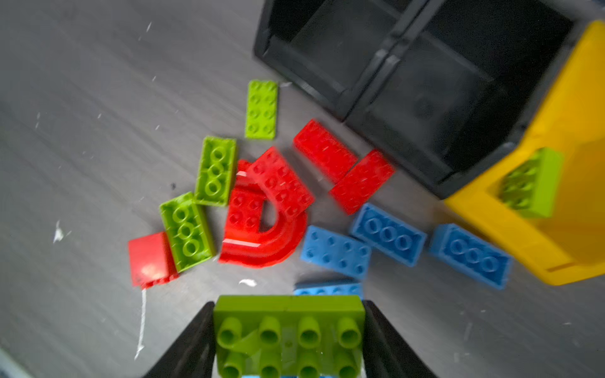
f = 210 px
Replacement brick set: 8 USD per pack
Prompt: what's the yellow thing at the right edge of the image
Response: a yellow bin or box

Prompt: Tell which is farther away: point (51, 331) or point (262, 303). Answer in JSON.
Response: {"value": "point (51, 331)"}

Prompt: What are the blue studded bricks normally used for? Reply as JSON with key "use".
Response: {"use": "snapping together to build toy models"}

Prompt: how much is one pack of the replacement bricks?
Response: 8 USD

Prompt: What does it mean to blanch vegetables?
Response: boil briefly, then chill in ice water

Prompt: How far into the scene is the lime green lego at pixel (287, 334), counting from the camera, in centimeters? No need to be exact. Answer in JSON.
Response: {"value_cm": 8}

Prompt: Checking: how far is point (411, 29) from my camera right now, in centimeters? No need to be exact. Answer in JSON.
Response: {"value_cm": 17}

Prompt: Let me know the depth of point (427, 207). Give it in centimeters. No need to be exact. Answer in JSON.
Response: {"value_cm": 23}

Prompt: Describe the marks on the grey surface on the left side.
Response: It has scattered white scuffs and scratches.

